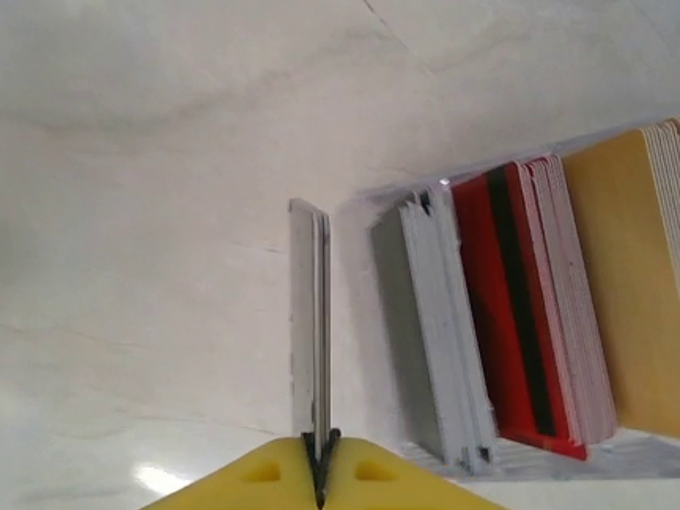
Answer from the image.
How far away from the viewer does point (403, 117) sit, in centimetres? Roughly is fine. 26
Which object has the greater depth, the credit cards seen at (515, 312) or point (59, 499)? point (59, 499)
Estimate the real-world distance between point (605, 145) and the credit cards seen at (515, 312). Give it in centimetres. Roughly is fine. 6
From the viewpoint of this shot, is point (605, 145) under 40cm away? Yes
